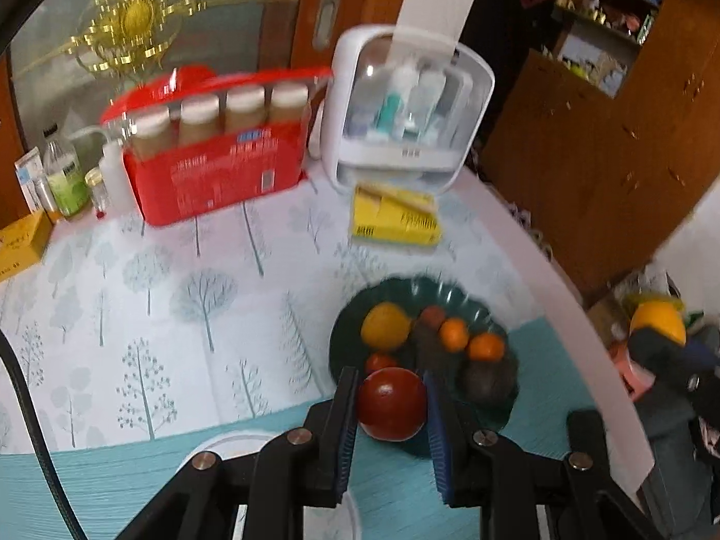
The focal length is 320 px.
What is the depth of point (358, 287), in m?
0.427
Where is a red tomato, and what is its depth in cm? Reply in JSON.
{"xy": [391, 403], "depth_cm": 10.4}
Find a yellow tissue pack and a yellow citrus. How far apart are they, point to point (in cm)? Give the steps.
Yellow tissue pack: at (395, 217), depth ≈ 44.4 cm
Yellow citrus: at (386, 326), depth ≈ 34.2 cm
Gap across the image ≈ 14.7 cm
Depth gap = 44.4 - 34.2 = 10.2 cm
Straight-line distance = sqrt(gap across the image^2 + depth gap^2) = sqrt(14.7^2 + 10.2^2) = 17.9 cm
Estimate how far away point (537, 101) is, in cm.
153.6
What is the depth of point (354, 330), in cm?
36.9
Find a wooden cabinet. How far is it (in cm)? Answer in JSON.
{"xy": [620, 145], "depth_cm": 118.6}
